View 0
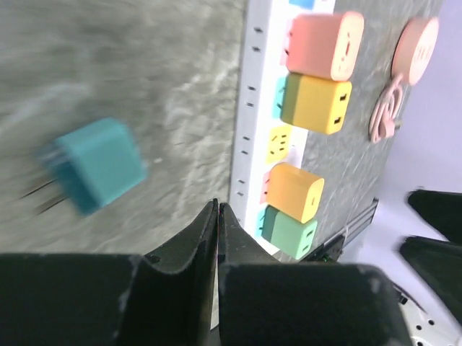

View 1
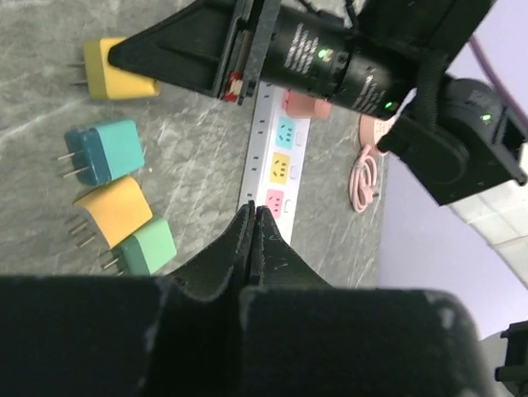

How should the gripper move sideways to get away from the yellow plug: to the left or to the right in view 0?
left

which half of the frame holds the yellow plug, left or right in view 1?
left

